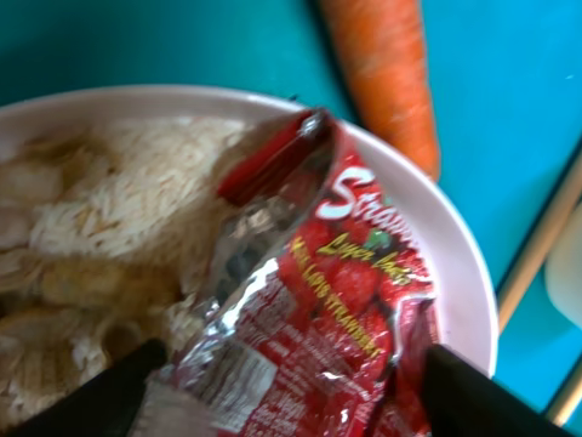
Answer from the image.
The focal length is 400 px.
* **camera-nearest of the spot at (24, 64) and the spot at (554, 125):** The spot at (24, 64).
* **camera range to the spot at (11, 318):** 3.3 in.
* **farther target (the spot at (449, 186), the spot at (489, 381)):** The spot at (449, 186).
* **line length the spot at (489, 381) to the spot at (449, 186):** 2.6 in.
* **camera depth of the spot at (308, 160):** 3.3 in.
